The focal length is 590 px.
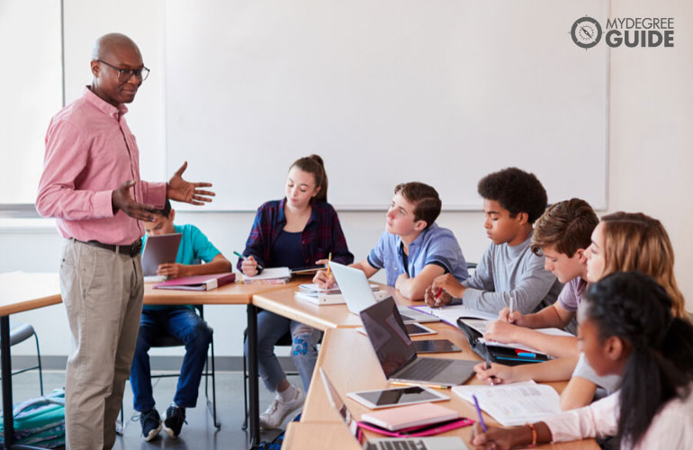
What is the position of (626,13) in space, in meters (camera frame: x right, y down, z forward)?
(1.71, -1.29, 3.59)

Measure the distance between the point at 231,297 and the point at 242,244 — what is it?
124 centimetres

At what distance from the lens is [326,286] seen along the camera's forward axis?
100 inches

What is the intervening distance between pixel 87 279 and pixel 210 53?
6.88 ft

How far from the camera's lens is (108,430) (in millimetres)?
2277

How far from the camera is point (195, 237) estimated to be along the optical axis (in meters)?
3.29

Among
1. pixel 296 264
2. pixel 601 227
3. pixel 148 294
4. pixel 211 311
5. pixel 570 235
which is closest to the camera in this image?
pixel 601 227

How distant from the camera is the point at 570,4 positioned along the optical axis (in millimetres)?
3564

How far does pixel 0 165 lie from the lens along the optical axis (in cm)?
382

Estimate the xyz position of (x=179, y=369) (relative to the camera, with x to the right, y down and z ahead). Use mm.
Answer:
(-1093, 946, 3865)

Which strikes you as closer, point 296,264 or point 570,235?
point 570,235

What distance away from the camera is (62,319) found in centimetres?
389

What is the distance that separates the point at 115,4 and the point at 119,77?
1.99 m

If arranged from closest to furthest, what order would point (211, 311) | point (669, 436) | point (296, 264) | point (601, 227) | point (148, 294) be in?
point (669, 436)
point (601, 227)
point (148, 294)
point (296, 264)
point (211, 311)

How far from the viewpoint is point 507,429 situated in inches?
42.6

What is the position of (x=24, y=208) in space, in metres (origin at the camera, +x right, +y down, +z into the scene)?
(-2.09, -0.11, 3.84)

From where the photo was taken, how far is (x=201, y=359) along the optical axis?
2.86 metres

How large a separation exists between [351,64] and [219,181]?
3.62ft

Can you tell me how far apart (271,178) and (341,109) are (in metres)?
0.62

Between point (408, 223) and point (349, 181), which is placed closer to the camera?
point (408, 223)

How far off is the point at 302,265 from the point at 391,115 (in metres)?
1.14

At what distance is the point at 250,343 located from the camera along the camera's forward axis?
8.87ft

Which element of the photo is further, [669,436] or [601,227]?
[601,227]
